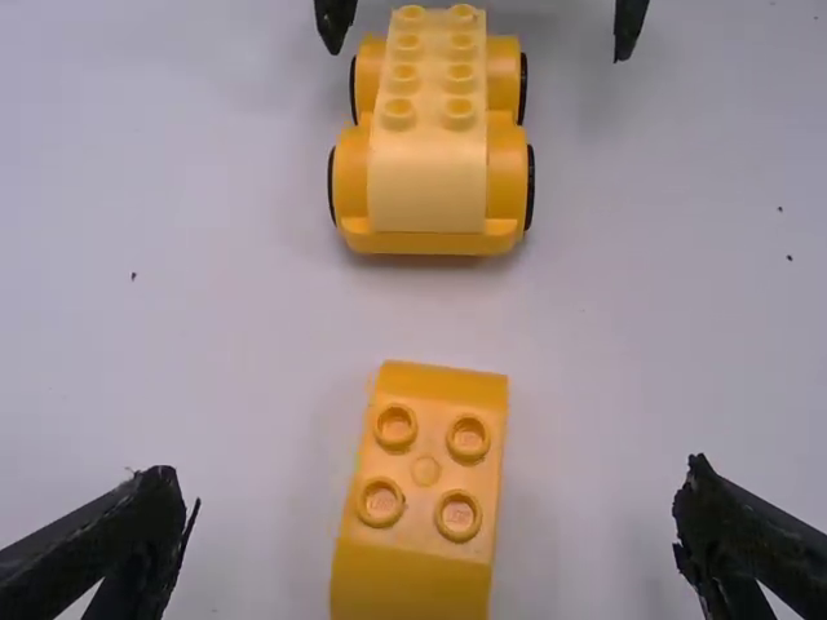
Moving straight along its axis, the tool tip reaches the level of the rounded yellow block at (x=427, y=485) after 0.6 cm.
